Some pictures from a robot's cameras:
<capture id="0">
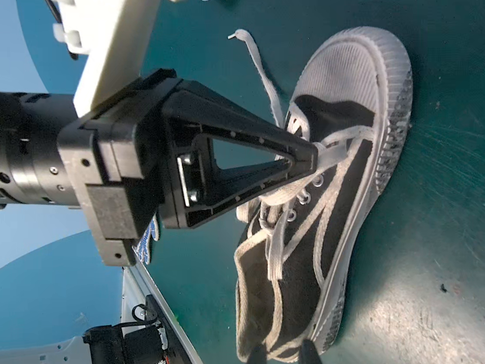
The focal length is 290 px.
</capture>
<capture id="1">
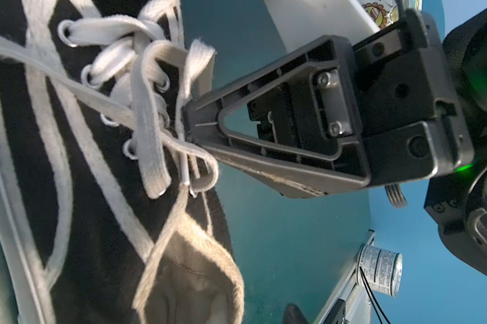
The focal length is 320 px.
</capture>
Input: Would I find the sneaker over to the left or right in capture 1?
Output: left
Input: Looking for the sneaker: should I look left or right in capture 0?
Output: right
